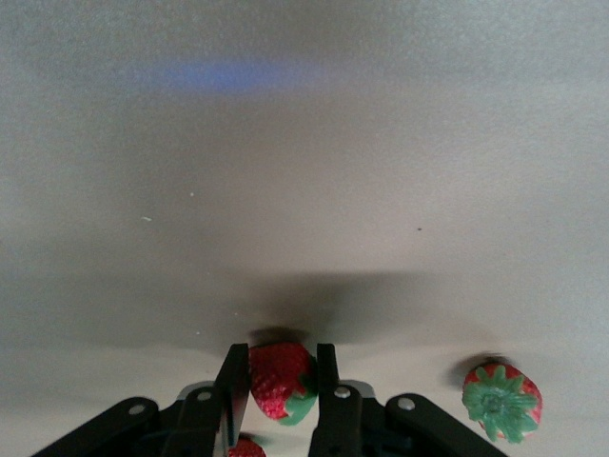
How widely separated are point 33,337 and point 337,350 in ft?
0.45

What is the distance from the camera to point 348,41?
9.4 centimetres

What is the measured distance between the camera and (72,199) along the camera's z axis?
4.82 inches

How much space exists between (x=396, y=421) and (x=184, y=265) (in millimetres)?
89

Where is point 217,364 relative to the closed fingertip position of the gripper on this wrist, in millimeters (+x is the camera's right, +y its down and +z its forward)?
(-32, 4, 11)

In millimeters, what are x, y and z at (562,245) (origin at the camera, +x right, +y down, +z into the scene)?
(92, 5, 131)

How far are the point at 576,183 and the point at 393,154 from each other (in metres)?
0.06

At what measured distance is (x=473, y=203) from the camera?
0.12 m

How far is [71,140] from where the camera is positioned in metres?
0.11

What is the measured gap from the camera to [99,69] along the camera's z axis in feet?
0.32

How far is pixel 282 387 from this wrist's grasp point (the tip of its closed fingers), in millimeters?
24

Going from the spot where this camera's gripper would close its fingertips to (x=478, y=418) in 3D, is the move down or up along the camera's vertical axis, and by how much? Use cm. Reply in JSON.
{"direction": "down", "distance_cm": 2.4}

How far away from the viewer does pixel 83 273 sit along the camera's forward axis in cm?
14.2

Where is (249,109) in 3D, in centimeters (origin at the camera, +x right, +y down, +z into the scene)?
(-1.6, -3.4, 10.4)

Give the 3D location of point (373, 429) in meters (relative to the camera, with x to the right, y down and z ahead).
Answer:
(0.019, 0.058, 0.105)

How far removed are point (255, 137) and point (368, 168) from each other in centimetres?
3.6

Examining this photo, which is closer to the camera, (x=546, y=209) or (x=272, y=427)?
(x=546, y=209)

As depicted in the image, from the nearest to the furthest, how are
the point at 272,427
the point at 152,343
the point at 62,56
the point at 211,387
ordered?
1. the point at 62,56
2. the point at 211,387
3. the point at 152,343
4. the point at 272,427

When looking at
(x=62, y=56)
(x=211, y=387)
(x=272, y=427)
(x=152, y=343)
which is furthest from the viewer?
(x=272, y=427)

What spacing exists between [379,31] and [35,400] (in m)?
0.24

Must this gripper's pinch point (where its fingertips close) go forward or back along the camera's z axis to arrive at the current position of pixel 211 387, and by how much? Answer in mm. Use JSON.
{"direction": "back", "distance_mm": 43}

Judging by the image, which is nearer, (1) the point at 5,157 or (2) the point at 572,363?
(1) the point at 5,157

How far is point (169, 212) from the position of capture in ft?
0.41

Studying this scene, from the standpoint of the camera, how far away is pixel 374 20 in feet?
0.30

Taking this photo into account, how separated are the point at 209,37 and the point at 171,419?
111mm

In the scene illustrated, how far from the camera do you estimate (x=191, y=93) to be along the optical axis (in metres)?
0.10
